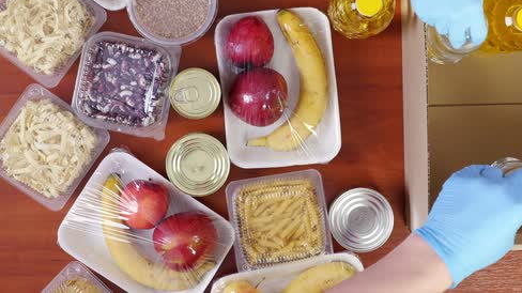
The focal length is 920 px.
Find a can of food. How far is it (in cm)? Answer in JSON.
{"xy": [361, 219], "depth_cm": 127.4}
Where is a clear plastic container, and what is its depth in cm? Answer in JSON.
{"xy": [125, 85], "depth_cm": 123.3}
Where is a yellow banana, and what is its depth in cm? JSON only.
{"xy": [308, 87], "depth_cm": 123.9}
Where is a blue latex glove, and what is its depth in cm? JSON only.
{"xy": [481, 215], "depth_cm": 112.9}
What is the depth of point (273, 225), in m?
1.26
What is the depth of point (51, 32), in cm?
122.0
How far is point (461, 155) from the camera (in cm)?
127.2
